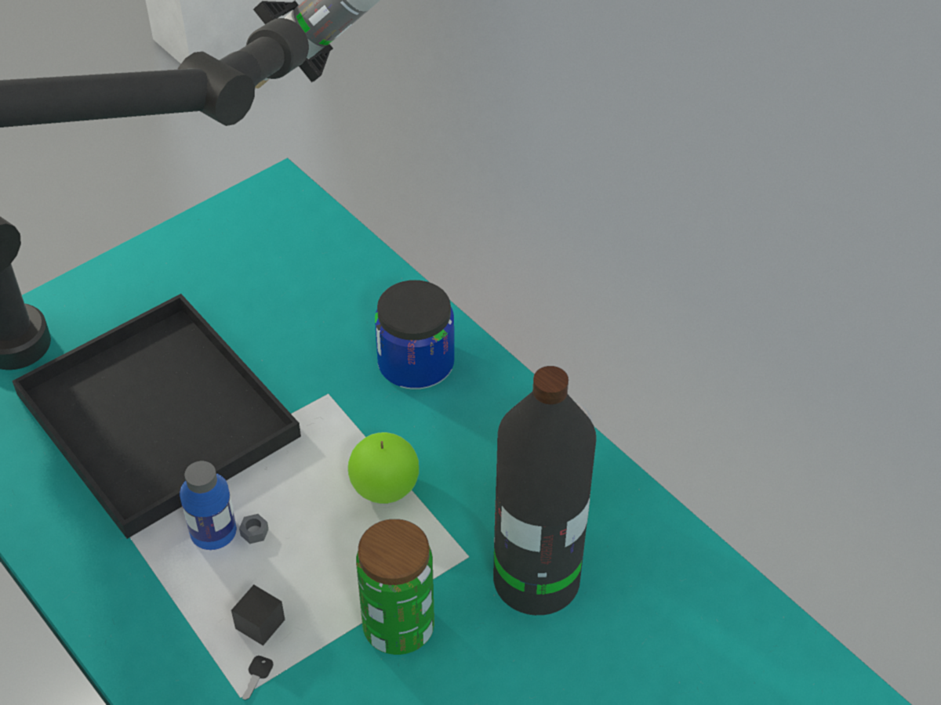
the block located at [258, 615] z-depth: 4.5 ft
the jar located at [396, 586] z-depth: 4.3 ft
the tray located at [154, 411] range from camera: 5.2 ft
